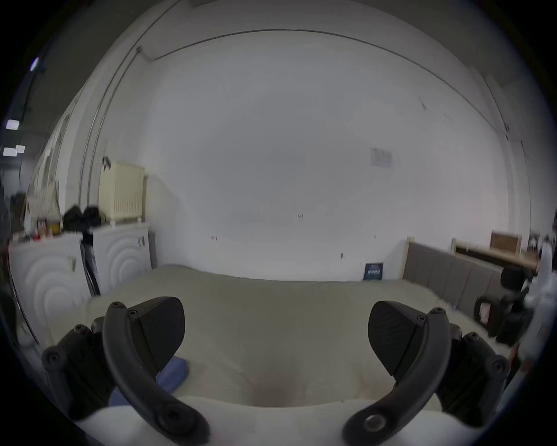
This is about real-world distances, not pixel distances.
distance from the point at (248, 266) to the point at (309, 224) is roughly 542 mm
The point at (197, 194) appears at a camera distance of 1160 mm.
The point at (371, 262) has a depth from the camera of 1141 mm.
